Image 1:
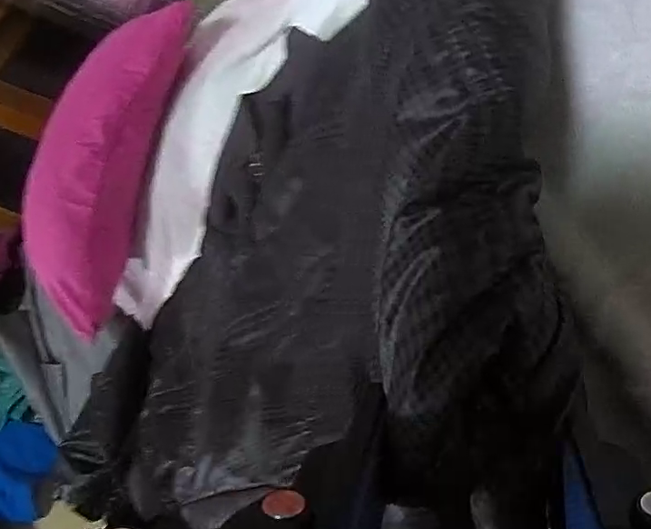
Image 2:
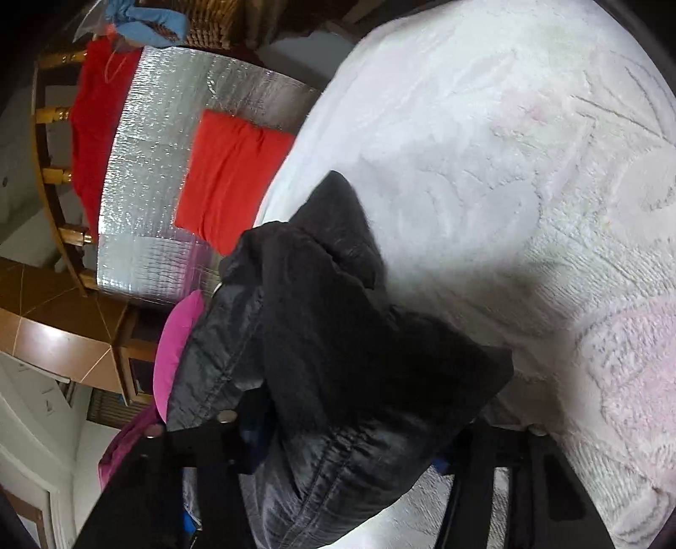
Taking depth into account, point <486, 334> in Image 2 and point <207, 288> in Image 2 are 107.9 centimetres apart.
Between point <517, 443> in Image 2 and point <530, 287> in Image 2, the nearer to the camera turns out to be point <517, 443> in Image 2.
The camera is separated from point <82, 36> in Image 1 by 100.4 centimetres.
